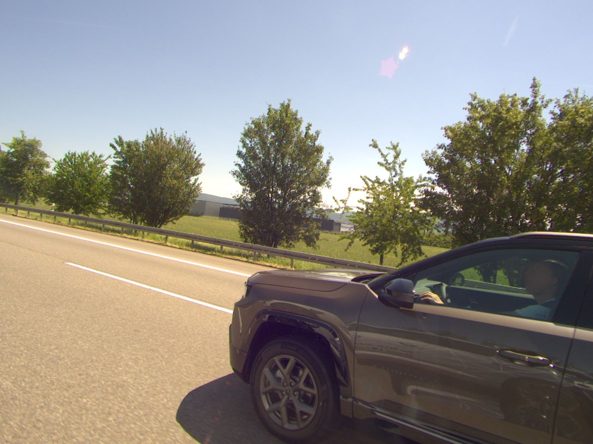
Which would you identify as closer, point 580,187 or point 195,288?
point 195,288

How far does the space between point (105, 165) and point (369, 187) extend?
27.5 meters

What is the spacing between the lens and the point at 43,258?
31.0 ft

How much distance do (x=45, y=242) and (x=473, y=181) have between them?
16.9 metres

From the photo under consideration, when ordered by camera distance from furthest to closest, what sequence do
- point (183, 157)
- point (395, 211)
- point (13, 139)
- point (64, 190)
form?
point (13, 139) > point (64, 190) > point (183, 157) > point (395, 211)

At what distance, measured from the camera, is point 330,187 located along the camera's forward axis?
21.3 m

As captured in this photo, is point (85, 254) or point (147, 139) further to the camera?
point (147, 139)

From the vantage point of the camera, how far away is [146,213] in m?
26.3

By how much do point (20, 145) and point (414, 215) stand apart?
39.7 m

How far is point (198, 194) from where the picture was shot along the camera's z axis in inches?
1047

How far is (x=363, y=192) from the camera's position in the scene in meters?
18.2

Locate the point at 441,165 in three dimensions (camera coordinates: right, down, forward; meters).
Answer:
(6.58, -2.47, 16.50)

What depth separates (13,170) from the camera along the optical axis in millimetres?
38548

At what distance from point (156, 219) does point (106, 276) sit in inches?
770

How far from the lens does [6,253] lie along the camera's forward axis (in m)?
9.80

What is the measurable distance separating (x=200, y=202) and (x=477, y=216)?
62.1 feet

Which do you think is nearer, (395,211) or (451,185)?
(451,185)

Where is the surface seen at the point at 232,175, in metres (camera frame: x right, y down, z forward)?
(-3.71, -2.60, 21.44)

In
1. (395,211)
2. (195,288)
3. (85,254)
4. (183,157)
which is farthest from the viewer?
(183,157)

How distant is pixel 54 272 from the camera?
7922 mm

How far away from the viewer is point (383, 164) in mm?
17280

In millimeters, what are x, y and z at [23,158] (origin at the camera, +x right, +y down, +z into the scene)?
(-27774, -6175, 38035)

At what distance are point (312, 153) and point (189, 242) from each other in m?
9.05
